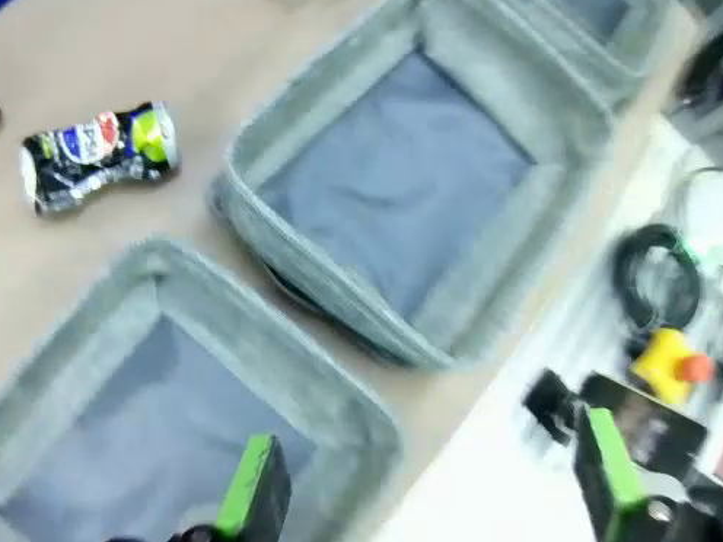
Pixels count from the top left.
- Is it the case that the spot at pixel (604, 53) is closer to the camera than the spot at pixel (24, 277)? True or false?
- false
- In three-dimensional space, how far apart are the spot at pixel (161, 382) and the spot at pixel (604, 53)? Reply in plain English.
- The vector from the spot at pixel (161, 382) to the spot at pixel (604, 53) has a length of 0.486 metres.
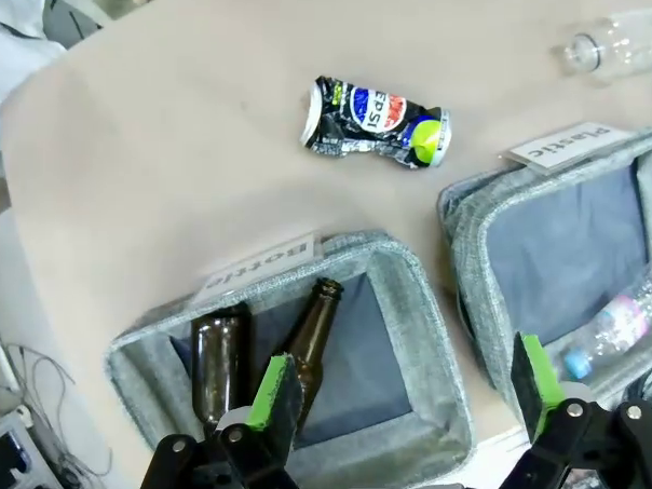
- In three-dimensional space, how far apart are the spot at pixel (76, 440) and the spot at pixel (119, 51)? Reply in plain English.
- The vector from the spot at pixel (76, 440) to the spot at pixel (119, 51) has a length of 1.652 metres.
